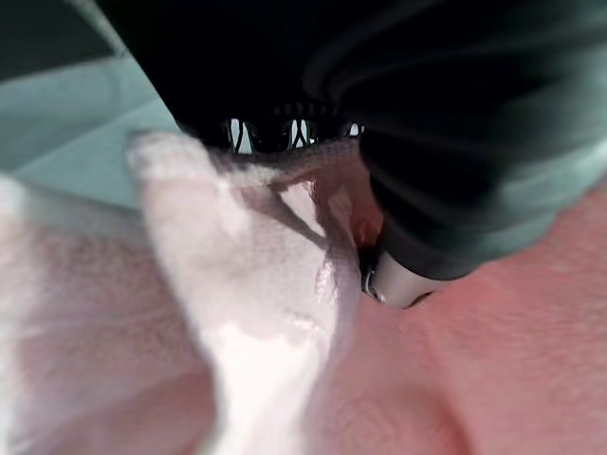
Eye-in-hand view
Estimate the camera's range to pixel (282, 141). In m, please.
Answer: About 0.095 m
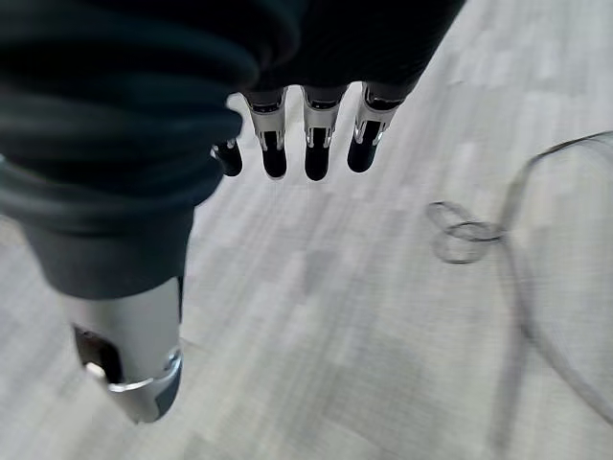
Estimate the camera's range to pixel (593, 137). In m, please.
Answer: About 0.730 m
